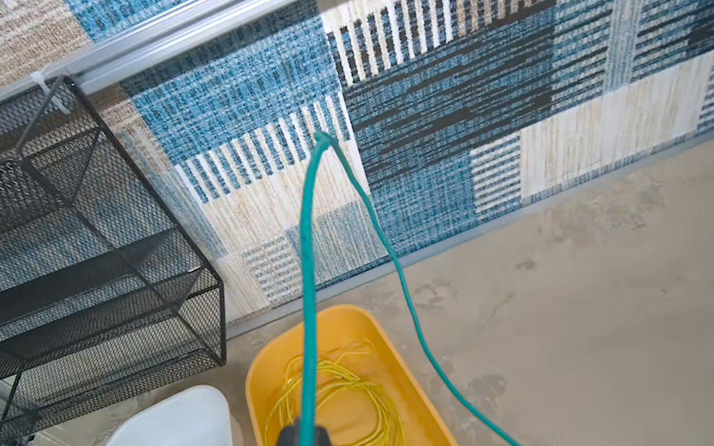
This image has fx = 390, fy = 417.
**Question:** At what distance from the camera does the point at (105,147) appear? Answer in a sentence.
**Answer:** Looking through the camera, the point at (105,147) is about 40.5 centimetres away.

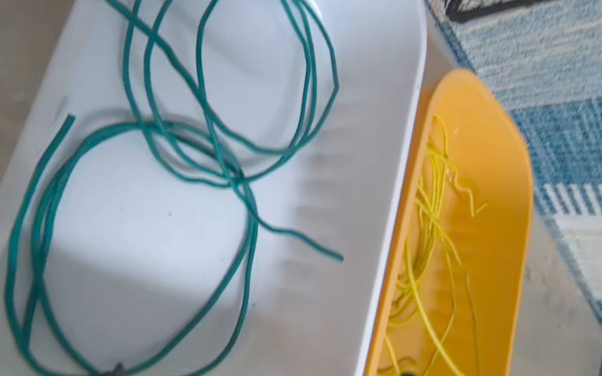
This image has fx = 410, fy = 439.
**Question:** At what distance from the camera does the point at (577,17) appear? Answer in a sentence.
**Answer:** Looking through the camera, the point at (577,17) is about 35.7 centimetres away.

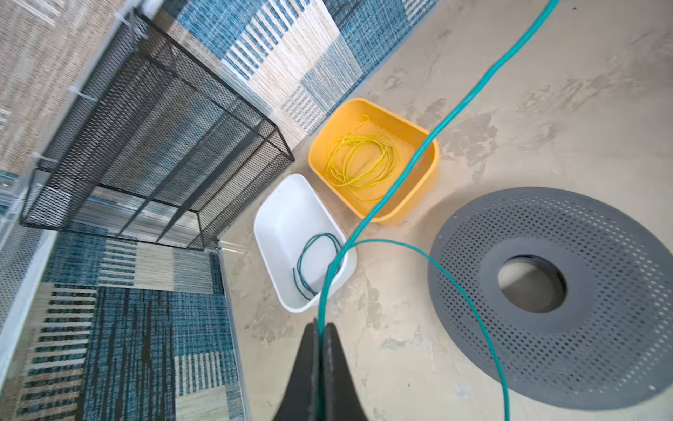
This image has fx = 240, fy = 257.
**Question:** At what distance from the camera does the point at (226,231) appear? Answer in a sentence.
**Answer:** Looking through the camera, the point at (226,231) is about 69.7 centimetres away.

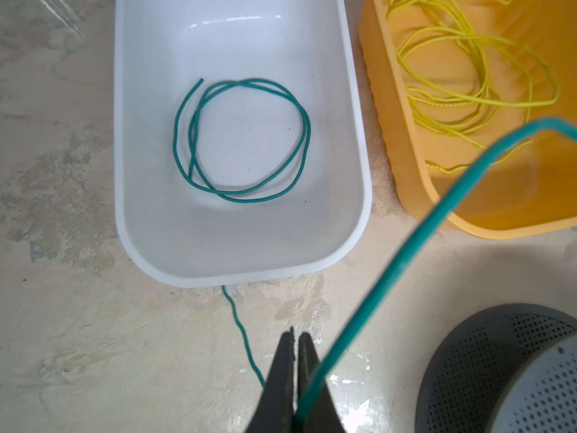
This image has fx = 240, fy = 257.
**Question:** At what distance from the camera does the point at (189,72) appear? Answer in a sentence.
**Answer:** Looking through the camera, the point at (189,72) is about 23.2 centimetres away.

